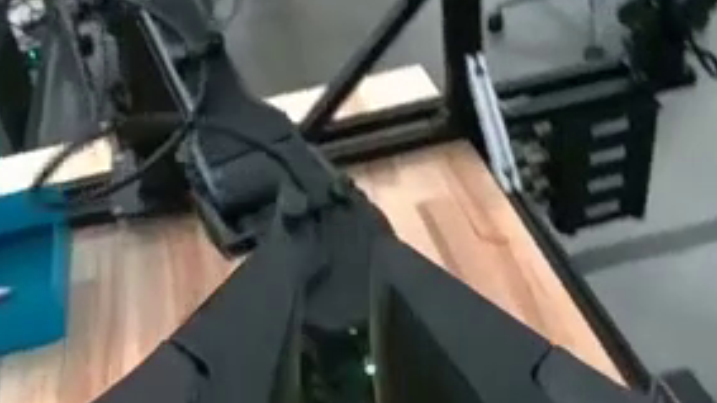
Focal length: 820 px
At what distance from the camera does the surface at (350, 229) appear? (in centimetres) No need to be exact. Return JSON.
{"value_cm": 44}

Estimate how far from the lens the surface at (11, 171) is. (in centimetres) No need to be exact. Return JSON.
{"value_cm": 105}

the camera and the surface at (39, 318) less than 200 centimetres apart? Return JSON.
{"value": true}

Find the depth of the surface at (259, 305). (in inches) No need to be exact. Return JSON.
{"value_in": 3}

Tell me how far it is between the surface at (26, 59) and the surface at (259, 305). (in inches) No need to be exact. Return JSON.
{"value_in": 107}

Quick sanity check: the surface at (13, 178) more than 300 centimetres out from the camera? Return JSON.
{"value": false}

